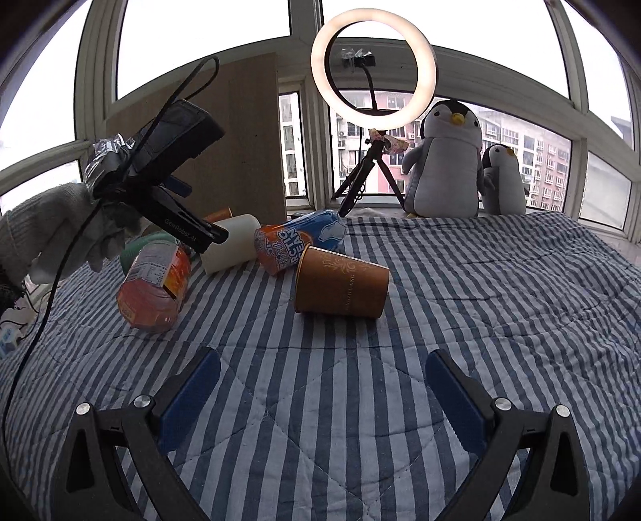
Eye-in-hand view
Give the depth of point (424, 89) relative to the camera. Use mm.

Close to 285 millimeters.

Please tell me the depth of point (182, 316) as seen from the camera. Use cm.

The camera is 27.4 centimeters from point (182, 316).

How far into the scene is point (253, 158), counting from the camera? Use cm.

Its depth is about 47.7 centimeters.

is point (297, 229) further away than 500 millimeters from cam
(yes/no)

no

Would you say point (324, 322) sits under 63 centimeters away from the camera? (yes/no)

yes

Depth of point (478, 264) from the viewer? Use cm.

Close to 32.7 centimeters.

